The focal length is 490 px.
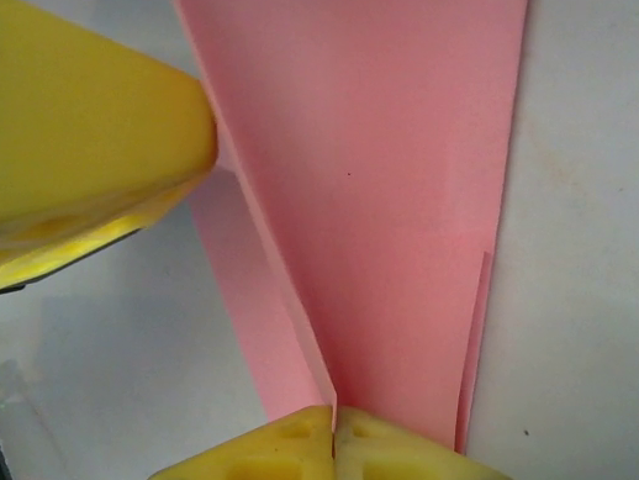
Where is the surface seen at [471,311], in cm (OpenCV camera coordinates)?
(2.6, 1.2, 8.2)

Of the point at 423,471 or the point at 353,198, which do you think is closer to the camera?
the point at 423,471

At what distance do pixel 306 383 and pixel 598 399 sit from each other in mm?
60

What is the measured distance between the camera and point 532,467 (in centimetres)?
7.2

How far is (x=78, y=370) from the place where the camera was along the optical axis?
212mm

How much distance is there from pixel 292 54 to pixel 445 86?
0.047m

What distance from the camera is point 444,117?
0.088 meters

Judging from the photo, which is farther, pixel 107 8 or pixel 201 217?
pixel 107 8

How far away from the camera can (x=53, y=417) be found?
0.230m

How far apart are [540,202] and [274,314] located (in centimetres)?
6.7

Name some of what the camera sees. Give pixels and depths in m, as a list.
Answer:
- folded pink paper [391, 147]: 0.097 m

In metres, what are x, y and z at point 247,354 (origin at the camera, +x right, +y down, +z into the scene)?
(-0.019, 0.030, 0.125)

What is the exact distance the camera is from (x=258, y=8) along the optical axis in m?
0.132

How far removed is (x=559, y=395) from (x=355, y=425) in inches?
1.29

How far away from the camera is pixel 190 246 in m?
0.150

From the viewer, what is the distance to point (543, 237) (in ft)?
0.244

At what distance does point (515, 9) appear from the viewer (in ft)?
0.264

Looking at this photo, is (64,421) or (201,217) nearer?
(201,217)
